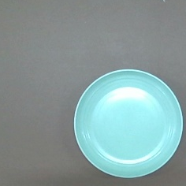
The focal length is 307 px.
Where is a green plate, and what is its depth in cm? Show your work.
Position in the image: (128, 124)
Edge pixels: (73, 123), (183, 123)
Size in the image = 183 - 73 = 110 px
Real size ≈ 19.8 cm
Depth = focal length * real size / size in the image = 307 * 19.8 / 110 = 55.3 cm
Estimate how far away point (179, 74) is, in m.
0.571
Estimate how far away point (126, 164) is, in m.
0.577
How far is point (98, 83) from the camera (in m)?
0.551
